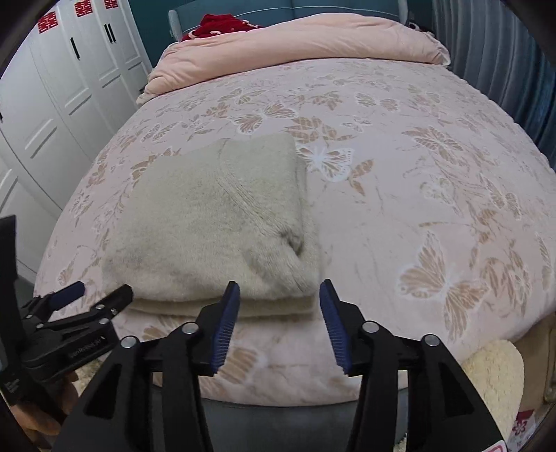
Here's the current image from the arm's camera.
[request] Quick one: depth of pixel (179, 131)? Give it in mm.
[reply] About 468 mm from the camera.
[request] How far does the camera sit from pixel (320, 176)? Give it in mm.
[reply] The camera is 300 mm from pixel (320, 176).
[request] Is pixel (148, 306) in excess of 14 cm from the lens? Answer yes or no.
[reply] Yes
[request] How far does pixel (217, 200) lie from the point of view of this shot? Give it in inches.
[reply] 8.2 in from the camera.
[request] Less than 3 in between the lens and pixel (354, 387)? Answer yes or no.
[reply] No
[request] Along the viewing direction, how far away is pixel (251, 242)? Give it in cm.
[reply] Its depth is about 17.3 cm.
